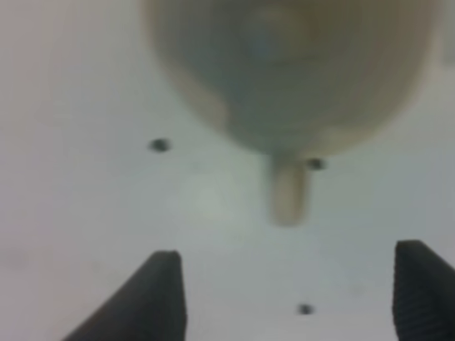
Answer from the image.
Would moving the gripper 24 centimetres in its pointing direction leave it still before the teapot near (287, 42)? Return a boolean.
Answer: False
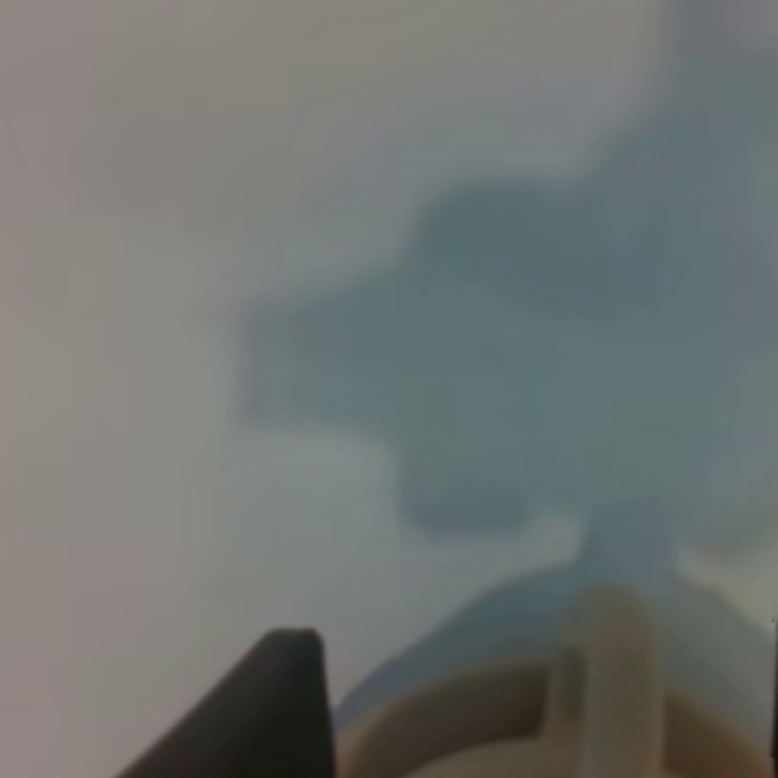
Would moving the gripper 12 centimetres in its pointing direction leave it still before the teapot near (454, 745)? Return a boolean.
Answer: False
